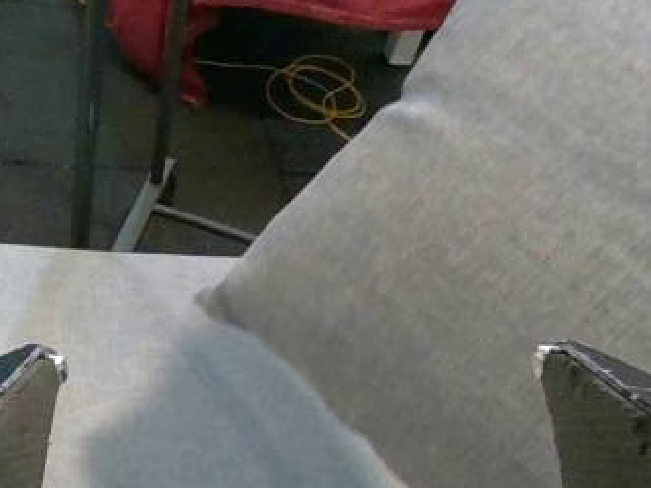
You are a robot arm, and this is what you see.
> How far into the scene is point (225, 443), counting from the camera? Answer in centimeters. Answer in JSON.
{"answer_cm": 51.6}
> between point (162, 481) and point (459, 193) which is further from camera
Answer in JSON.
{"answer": "point (162, 481)"}
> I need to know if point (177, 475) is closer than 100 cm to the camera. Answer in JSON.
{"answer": true}
